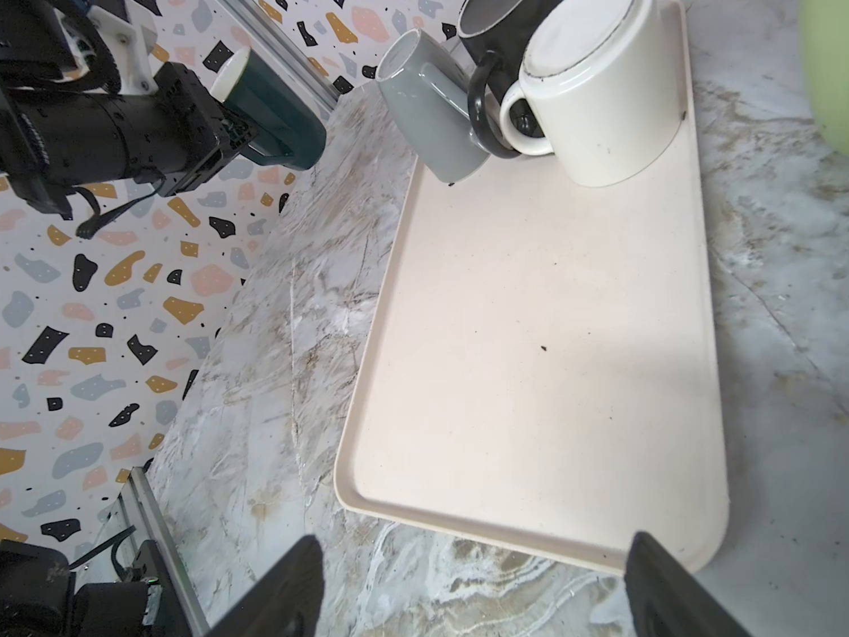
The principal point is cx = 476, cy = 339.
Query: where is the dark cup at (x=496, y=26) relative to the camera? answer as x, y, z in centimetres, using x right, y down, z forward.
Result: (1.4, -19.3, 25.4)
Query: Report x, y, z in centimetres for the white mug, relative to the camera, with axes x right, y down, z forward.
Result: (7.0, -13.0, 20.8)
